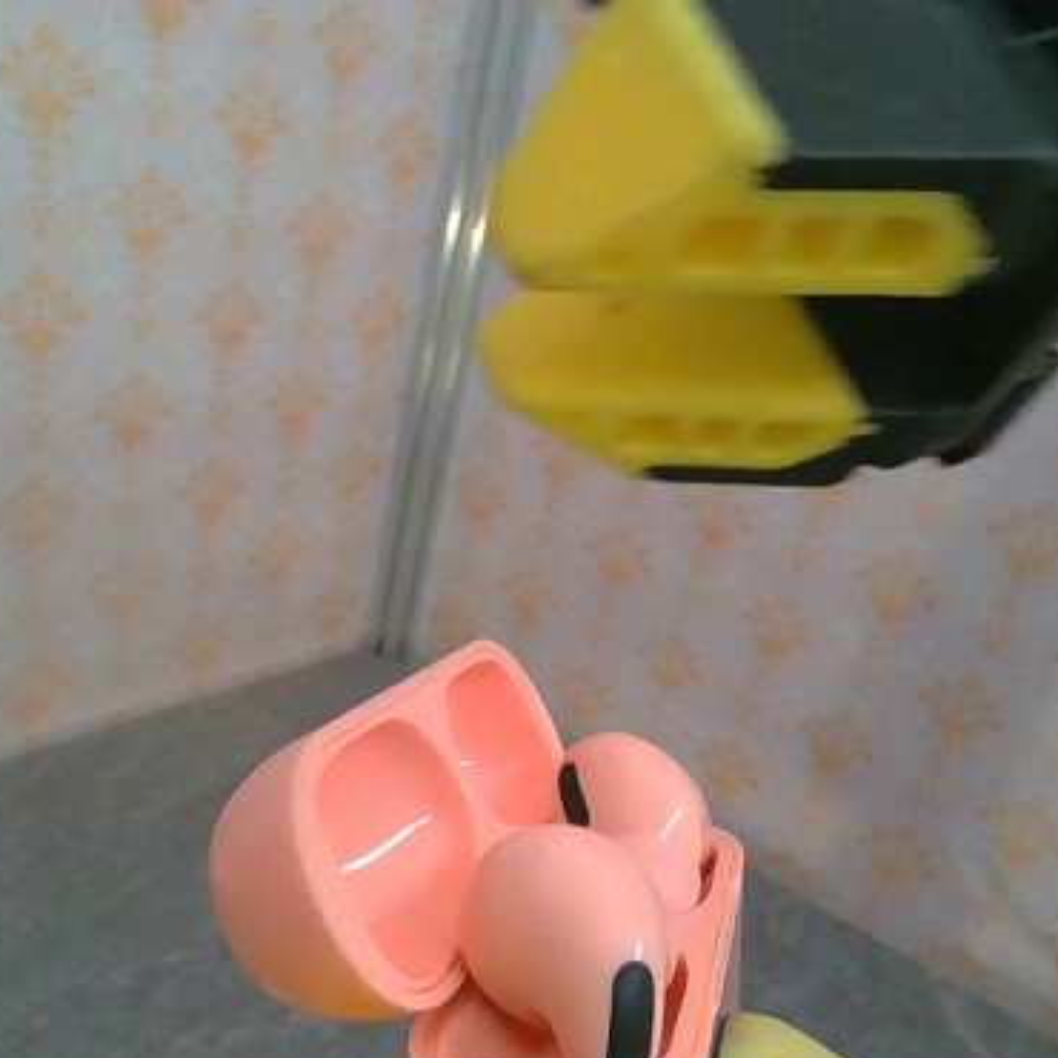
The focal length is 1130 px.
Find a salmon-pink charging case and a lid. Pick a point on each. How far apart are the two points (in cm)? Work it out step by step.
Salmon-pink charging case: pixel (390, 807), depth ≈ 9.0 cm
Lid: pixel (327, 870), depth ≈ 7.3 cm
Offset across the image ≈ 0.3 cm
Depth offset = 9.0 - 7.3 = 1.7 cm
Straight-line distance = sqrt(offset across the image^2 + depth offset^2) = sqrt(0.3^2 + 1.7^2) = 1.7 cm
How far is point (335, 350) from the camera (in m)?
0.853
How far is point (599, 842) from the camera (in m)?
0.083
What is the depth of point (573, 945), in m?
0.077
